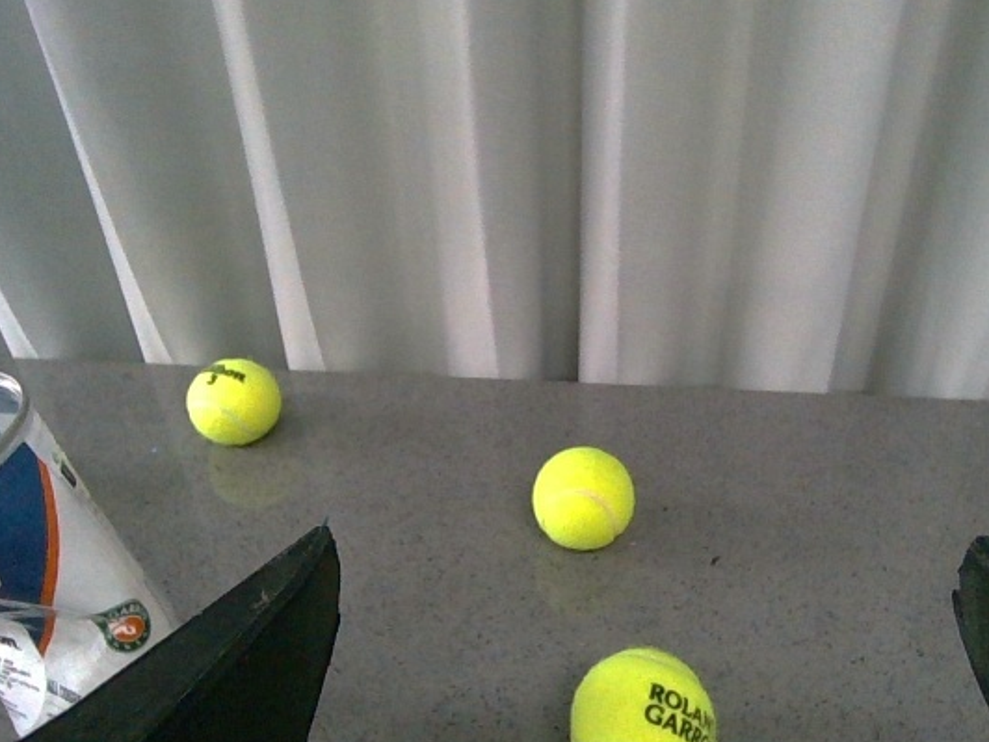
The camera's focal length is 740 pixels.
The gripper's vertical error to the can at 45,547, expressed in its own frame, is 10 centimeters down.
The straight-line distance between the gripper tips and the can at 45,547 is 24 centimeters.
